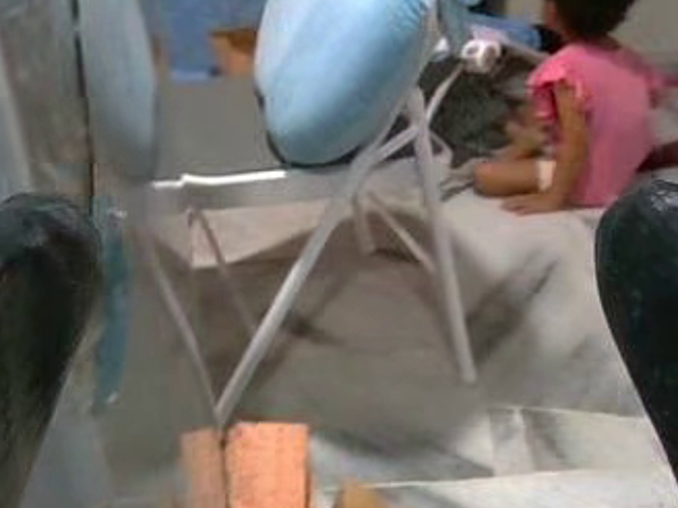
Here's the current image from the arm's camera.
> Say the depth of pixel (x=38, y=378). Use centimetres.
The camera is 8.3 cm from pixel (x=38, y=378).
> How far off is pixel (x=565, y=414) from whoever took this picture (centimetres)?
Approximately 124.7 cm.
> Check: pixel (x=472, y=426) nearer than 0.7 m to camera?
no
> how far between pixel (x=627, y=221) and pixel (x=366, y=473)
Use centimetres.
That's roughly 109.1 cm.
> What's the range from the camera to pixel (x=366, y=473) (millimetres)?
Depth: 1146 mm.
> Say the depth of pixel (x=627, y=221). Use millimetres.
Pixel (x=627, y=221) sits about 96 mm away.
